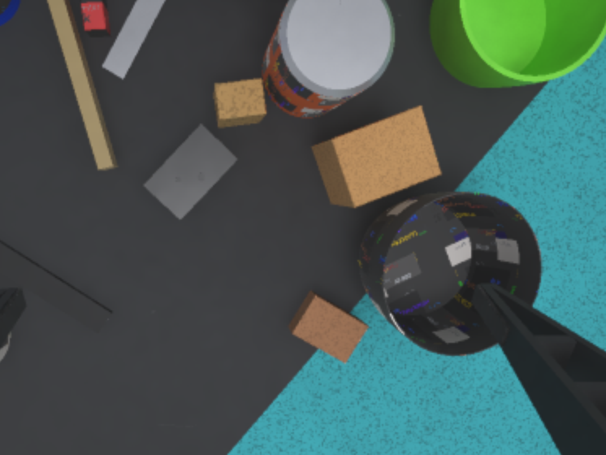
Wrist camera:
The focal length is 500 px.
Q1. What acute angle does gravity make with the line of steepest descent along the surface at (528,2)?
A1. 90°

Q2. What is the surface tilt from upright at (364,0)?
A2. 90°

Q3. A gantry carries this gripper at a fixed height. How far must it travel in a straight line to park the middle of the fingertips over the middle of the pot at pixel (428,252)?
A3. 0.182 m

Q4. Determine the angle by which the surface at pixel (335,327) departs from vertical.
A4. 90°

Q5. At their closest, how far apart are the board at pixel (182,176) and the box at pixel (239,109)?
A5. 0.007 m

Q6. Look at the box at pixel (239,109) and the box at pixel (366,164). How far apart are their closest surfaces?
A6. 0.049 m

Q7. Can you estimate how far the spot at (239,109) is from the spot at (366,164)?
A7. 0.100 m

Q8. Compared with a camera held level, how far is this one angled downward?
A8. 78°

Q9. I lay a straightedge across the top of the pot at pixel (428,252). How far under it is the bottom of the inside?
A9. 0.086 m

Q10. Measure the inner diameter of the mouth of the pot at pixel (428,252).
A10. 0.120 m

